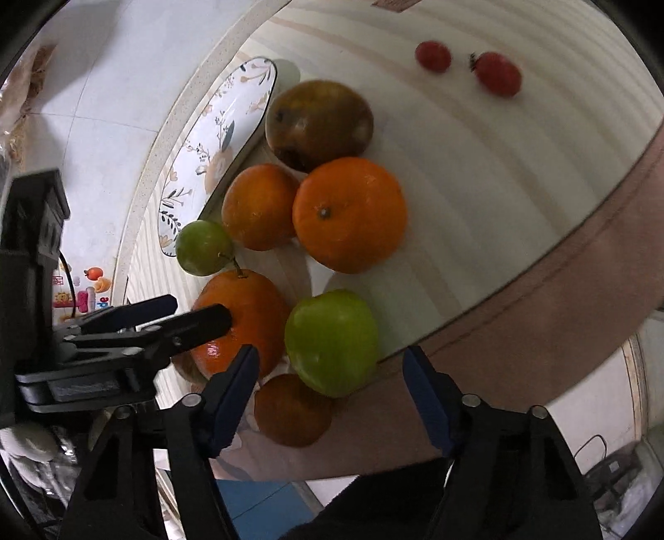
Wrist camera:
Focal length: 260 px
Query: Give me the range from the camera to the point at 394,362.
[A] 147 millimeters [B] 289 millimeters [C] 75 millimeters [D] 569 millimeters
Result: A
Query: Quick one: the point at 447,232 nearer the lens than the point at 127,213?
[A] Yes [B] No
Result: A
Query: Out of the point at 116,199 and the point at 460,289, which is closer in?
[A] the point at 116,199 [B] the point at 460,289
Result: B
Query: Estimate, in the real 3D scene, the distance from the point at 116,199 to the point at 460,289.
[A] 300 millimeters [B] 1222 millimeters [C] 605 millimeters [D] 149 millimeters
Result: C
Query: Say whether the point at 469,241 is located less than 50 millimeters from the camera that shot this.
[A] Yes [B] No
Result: B
